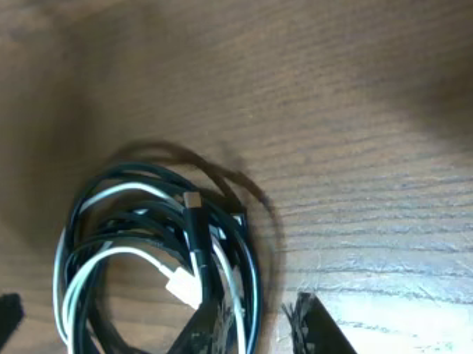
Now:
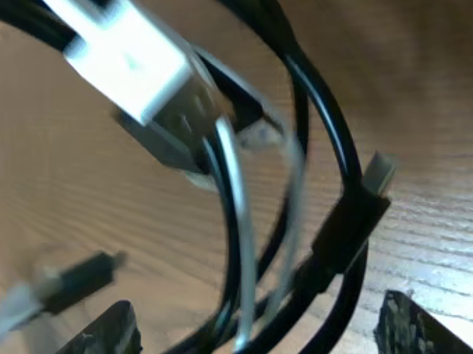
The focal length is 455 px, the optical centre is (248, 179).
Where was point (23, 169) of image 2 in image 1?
out of view
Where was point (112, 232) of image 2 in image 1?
out of view
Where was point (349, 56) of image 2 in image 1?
[108, 113]
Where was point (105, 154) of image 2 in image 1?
out of view
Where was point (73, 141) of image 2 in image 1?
out of view
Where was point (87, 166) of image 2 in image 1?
out of view
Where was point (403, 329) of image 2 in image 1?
on the gripper
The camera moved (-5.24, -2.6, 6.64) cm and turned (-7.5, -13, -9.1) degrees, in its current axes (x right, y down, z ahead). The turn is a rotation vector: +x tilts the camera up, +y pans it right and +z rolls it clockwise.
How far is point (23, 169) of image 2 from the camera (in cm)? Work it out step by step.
Match in image 1: out of view, so can't triangulate
Depth ≈ 41.4 cm
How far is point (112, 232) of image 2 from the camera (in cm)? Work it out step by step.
Match in image 1: out of view, so can't triangulate
Depth ≈ 31.7 cm
